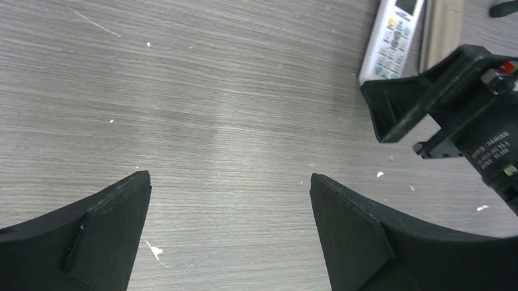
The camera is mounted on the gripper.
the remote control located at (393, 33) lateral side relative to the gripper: right
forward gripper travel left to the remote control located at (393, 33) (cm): 21.2
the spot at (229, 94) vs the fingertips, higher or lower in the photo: higher
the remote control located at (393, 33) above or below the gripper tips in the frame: above
